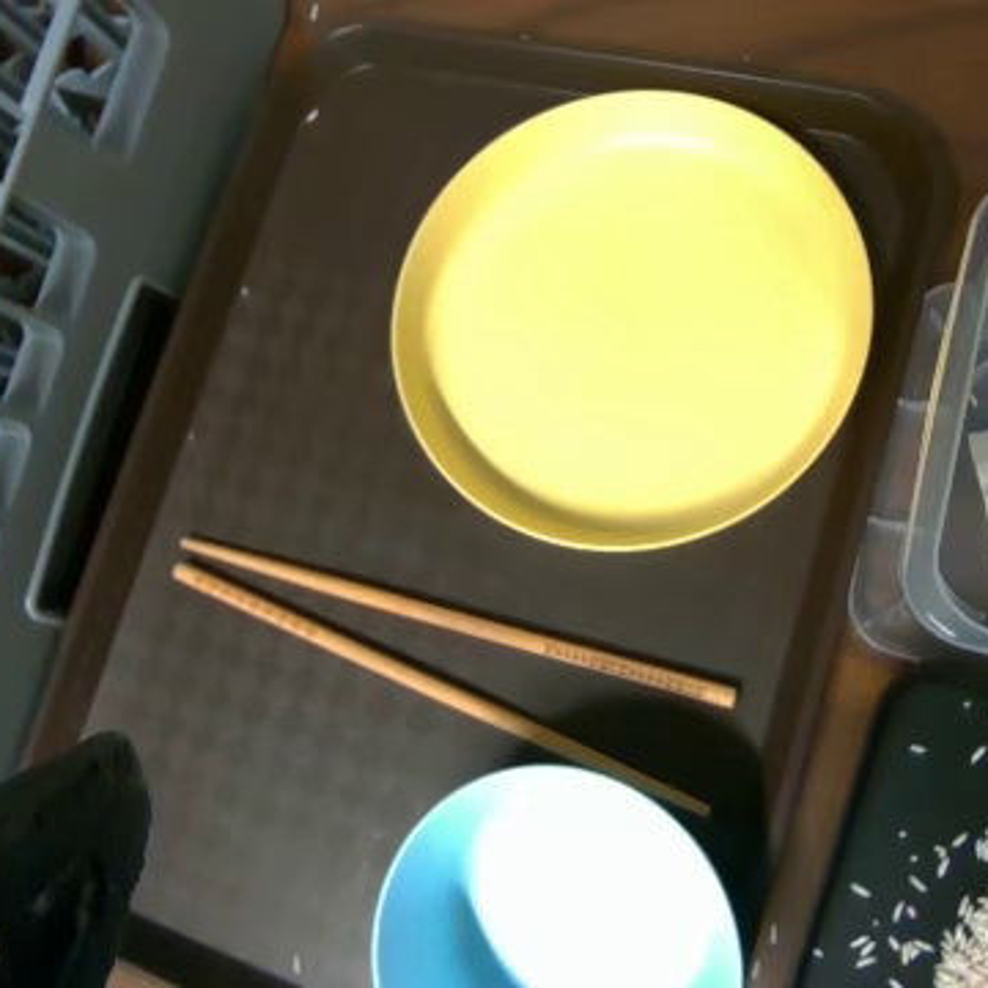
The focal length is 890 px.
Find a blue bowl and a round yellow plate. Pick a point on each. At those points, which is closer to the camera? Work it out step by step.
Blue bowl: pixel (555, 887), depth ≈ 32.1 cm
Round yellow plate: pixel (632, 306), depth ≈ 36.1 cm
Comparison: 32.1 < 36.1
Closer: blue bowl
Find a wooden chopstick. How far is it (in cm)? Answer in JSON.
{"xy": [547, 646], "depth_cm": 34.5}
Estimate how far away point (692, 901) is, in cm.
30.8
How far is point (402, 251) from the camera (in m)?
0.390
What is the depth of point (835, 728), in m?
0.319
